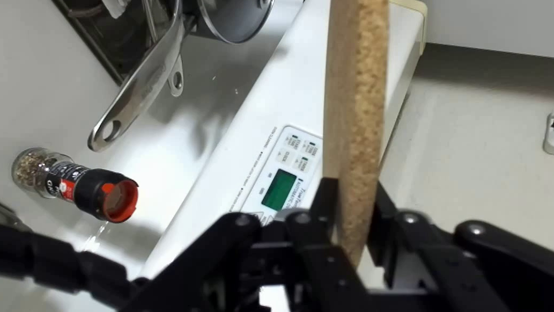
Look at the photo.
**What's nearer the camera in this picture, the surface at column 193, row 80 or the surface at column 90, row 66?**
The surface at column 90, row 66

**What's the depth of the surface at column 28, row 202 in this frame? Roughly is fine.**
~0.38 m

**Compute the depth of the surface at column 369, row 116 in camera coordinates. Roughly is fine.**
~0.13 m

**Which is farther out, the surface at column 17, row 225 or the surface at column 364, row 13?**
The surface at column 17, row 225

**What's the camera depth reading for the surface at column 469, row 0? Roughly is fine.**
~0.53 m

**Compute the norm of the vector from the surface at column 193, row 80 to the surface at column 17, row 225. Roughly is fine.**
~0.28 m

